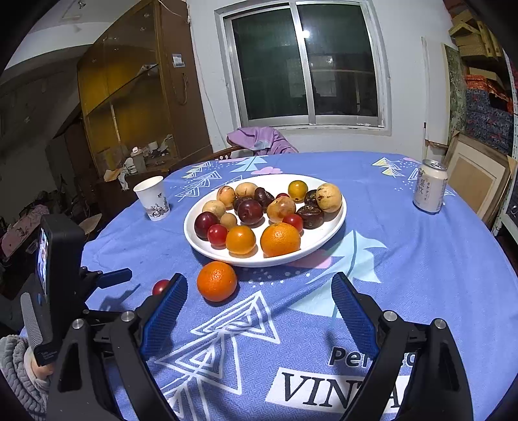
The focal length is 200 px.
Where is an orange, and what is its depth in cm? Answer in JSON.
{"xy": [217, 281], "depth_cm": 19.4}
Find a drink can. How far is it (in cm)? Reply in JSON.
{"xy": [429, 186], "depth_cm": 25.2}
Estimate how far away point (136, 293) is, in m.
0.229
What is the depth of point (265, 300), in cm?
20.6
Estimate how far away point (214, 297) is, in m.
0.195
